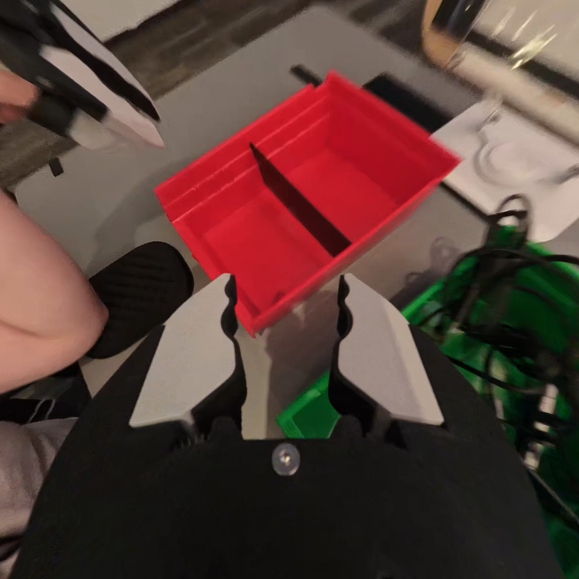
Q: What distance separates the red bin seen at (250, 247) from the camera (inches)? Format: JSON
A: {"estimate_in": 14.5}
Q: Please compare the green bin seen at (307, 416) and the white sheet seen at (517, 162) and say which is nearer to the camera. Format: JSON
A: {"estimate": "green bin"}
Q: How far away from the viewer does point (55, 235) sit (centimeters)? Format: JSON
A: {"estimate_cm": 42.0}
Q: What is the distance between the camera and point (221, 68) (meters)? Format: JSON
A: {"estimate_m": 0.509}
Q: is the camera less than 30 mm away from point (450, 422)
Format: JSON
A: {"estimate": false}
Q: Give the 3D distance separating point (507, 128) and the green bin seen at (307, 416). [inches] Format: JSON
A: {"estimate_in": 20.3}
